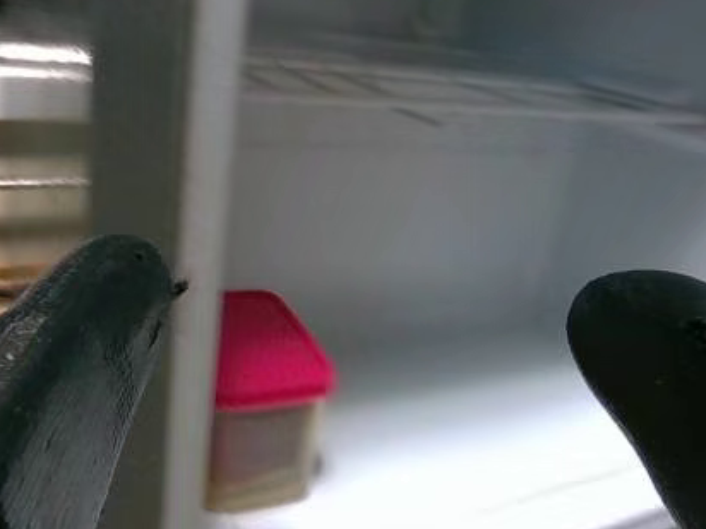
Prompt: Between the spot at pixel (225, 173) and the spot at pixel (461, 497), what's closest to the camera?
a) the spot at pixel (225, 173) b) the spot at pixel (461, 497)
Response: a

Prompt: What's the z-distance of the spot at pixel (703, 305) from the camera?
a) 7.9 cm b) 61.9 cm c) 15.7 cm d) 31.2 cm
Response: a

Prompt: Tell me which of the spot at pixel (197, 526) and the spot at pixel (163, 202) sits nearer to the lens.
a) the spot at pixel (163, 202) b) the spot at pixel (197, 526)
Response: a

Prompt: Which is the more faraway one, the spot at pixel (155, 72) or the spot at pixel (432, 481)?
a) the spot at pixel (432, 481) b) the spot at pixel (155, 72)
Response: a

Prompt: Checking: how far is the spot at pixel (155, 72) from the spot at pixel (197, 526)?
a) 14.9 cm b) 31.8 cm c) 3.3 cm d) 7.0 cm
Response: a

